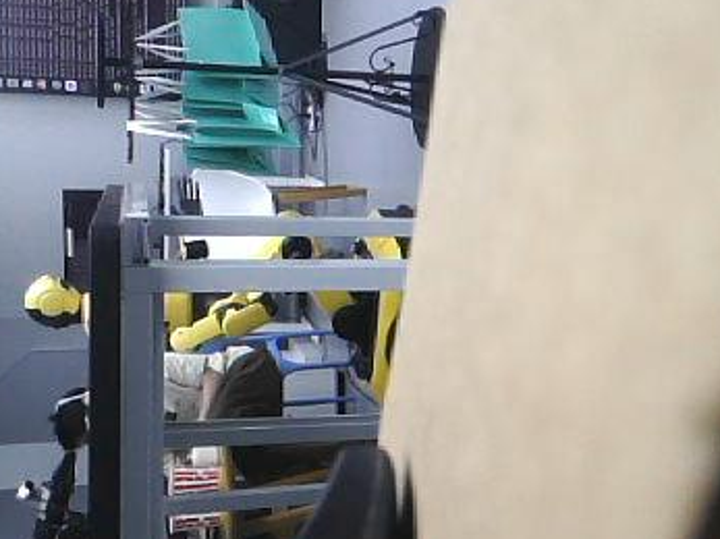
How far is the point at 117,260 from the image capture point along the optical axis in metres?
1.78

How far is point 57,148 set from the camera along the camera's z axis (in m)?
5.73

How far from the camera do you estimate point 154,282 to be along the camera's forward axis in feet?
5.92

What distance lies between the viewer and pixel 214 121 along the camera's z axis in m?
3.69

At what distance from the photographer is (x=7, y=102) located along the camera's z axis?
5.64 m

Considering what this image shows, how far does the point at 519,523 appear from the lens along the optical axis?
71 mm

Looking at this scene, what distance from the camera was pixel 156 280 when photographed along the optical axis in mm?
1802

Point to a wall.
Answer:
(621, 326)
